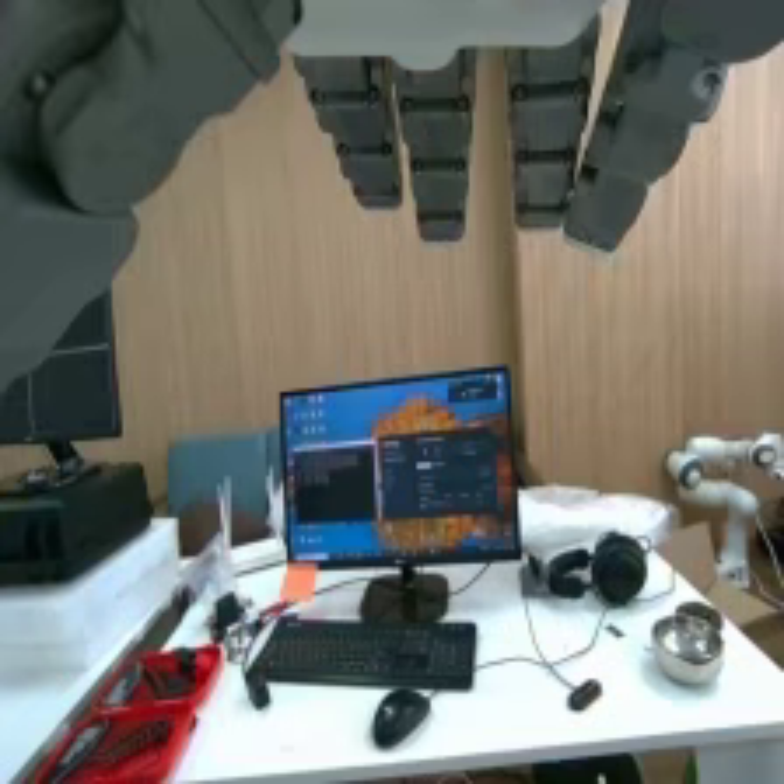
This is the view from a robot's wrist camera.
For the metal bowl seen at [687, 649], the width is 105 mm.
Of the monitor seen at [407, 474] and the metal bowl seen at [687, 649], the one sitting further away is the monitor.
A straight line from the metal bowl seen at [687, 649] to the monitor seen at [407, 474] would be 587 mm long.
